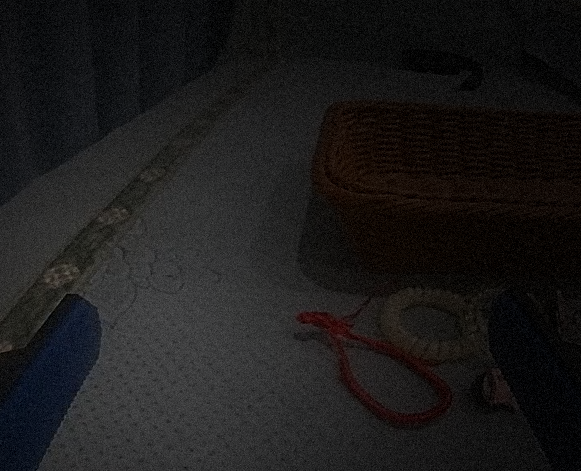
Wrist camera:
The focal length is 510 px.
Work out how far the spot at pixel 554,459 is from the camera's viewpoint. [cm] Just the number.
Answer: 7.7
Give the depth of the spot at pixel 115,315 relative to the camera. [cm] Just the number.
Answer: 26.5
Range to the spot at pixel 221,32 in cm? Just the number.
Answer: 121.9
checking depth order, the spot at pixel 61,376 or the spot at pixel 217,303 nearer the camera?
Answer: spot at pixel 61,376
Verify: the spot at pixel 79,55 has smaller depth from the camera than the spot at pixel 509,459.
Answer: no
